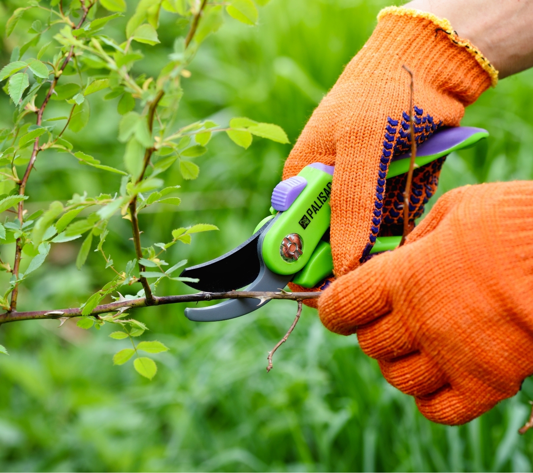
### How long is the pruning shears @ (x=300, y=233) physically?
20 cm

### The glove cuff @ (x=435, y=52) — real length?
8 cm

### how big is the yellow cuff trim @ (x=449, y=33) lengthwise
8 cm

